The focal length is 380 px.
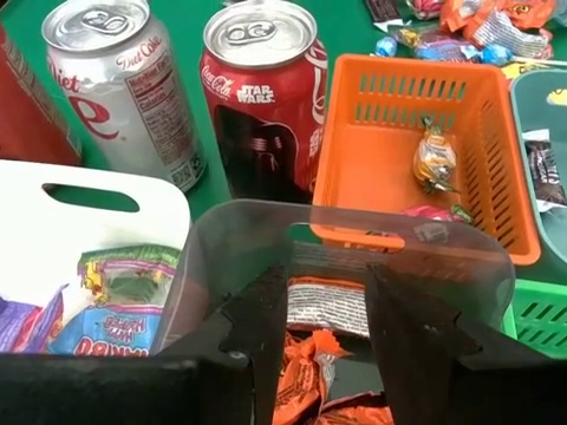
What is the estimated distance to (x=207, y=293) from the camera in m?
0.194

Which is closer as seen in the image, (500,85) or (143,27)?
(143,27)

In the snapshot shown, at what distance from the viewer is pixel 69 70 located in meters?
0.186

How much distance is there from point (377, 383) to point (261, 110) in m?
0.157

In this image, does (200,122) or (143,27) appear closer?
(143,27)

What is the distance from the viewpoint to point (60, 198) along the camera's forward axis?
0.285m

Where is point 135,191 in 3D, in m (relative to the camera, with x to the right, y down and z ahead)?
(-0.075, -0.010, 0.193)

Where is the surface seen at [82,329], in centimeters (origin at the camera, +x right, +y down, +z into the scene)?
(-11.0, 6.4, 20.5)

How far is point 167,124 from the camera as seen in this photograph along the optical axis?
22.3 centimetres

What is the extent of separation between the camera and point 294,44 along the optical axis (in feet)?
0.576

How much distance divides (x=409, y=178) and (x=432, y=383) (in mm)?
231

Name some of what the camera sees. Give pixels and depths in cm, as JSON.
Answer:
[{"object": "cans", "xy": [260, 87], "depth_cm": 17.4}, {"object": "orange bin", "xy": [382, 112], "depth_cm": 29.8}]

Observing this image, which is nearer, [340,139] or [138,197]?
[138,197]

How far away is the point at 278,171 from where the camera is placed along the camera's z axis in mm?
220

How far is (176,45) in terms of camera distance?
0.386 meters

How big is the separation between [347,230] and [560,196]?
0.156 metres

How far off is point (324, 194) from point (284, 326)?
0.130 meters

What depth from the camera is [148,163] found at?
0.237m
